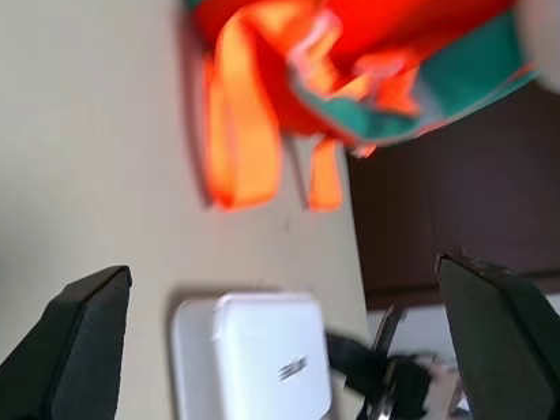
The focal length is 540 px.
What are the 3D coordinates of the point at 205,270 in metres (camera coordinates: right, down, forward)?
(-0.041, 0.033, 0.290)

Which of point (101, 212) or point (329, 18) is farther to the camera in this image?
point (329, 18)

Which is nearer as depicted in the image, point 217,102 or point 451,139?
point 217,102

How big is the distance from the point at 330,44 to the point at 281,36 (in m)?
0.04

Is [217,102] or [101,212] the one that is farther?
[217,102]

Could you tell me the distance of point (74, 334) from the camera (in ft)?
0.28

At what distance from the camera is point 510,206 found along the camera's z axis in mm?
1789

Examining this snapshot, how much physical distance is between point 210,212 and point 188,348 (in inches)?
3.80

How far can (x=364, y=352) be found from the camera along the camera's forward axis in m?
0.47

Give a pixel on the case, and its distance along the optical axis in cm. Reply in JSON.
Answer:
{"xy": [254, 386], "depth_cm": 24.9}

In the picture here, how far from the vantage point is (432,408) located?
1.444 ft

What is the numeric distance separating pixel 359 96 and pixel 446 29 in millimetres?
64

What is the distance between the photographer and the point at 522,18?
12.48 inches

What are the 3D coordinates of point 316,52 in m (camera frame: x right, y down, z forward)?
(0.021, -0.090, 0.321)

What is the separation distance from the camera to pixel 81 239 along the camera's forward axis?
0.18 metres

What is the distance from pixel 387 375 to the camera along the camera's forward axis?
452 mm

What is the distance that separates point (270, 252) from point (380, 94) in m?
0.14

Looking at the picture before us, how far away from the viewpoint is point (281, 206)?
0.45 meters
